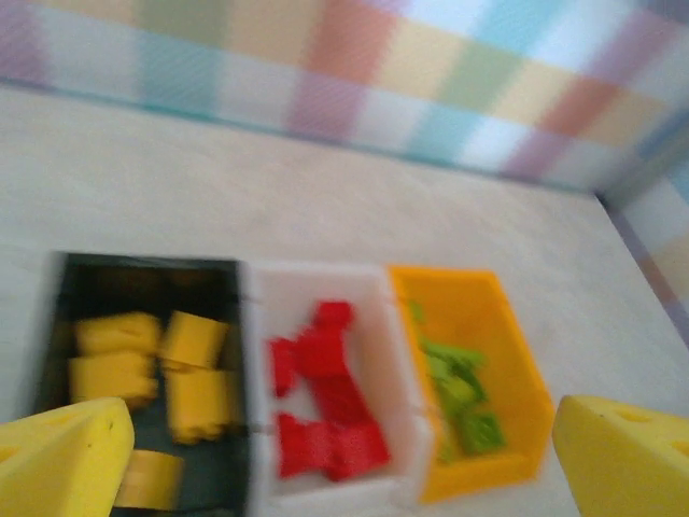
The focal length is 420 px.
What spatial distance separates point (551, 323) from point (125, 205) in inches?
19.32

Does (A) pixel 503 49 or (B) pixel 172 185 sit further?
(A) pixel 503 49

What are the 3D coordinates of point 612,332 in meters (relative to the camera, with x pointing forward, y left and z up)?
(0.538, -0.352, -0.093)

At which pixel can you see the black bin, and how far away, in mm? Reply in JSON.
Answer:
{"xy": [139, 275], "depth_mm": 289}

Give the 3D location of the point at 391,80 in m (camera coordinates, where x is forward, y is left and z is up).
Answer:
(0.512, -0.065, 0.219)

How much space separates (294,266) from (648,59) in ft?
1.823

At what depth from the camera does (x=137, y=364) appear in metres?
0.294

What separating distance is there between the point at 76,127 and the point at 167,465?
35.1 cm

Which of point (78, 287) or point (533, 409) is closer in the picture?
point (78, 287)

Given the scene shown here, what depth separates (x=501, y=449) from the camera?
14.30 inches

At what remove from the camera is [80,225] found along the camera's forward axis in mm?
372

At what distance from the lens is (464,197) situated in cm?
59.0

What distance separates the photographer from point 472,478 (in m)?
0.319

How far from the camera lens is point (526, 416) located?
36.0 centimetres

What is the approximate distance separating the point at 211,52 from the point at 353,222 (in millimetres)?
241

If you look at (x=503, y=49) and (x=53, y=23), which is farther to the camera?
(x=503, y=49)

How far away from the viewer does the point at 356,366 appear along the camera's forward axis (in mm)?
368

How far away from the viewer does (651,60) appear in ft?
1.793
